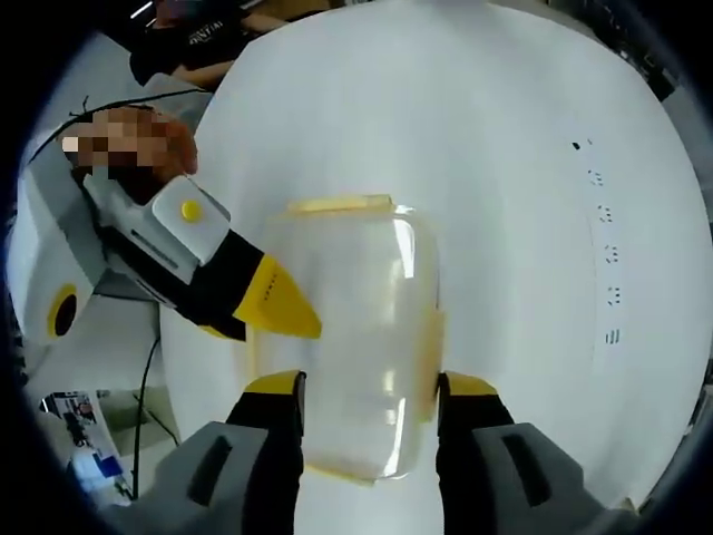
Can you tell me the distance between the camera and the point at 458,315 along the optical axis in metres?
0.177

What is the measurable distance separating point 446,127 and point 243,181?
238 mm

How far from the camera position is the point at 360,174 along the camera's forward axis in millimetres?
209

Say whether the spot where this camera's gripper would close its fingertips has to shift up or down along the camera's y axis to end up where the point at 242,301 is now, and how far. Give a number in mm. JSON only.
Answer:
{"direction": "up", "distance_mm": 44}

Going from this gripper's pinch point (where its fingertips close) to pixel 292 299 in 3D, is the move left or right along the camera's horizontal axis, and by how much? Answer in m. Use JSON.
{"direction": "left", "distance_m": 0.043}

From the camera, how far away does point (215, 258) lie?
74 mm

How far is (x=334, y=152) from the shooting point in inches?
8.62

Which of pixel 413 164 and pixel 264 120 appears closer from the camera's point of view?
pixel 413 164

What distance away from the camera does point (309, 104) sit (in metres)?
0.238

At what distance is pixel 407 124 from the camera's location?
205 millimetres

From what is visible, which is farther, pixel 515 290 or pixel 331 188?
pixel 331 188

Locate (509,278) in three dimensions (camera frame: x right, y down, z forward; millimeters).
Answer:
(119, 5, 169)

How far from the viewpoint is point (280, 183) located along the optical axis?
0.755 feet

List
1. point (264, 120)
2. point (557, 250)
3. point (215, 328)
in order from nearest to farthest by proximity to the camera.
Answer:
1. point (215, 328)
2. point (557, 250)
3. point (264, 120)

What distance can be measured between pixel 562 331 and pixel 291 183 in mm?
302

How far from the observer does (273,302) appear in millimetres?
91

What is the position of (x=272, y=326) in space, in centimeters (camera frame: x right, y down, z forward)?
(-4.0, 2.3, 9.4)

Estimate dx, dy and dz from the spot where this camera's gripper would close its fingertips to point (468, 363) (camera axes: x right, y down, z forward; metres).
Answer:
(0.073, 0.021, 0.042)

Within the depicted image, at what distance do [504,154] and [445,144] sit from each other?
0.060m

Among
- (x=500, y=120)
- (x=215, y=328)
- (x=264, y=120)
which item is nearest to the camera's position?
(x=215, y=328)

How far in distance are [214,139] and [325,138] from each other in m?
0.220

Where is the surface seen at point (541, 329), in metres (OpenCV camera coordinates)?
(0.152, 0.050, 0.157)

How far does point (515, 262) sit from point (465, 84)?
0.713 ft

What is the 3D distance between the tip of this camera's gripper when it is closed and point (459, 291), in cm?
9.1

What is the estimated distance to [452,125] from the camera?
0.193 m

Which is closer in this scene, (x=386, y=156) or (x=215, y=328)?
(x=215, y=328)

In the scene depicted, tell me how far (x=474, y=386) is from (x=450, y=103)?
263 mm
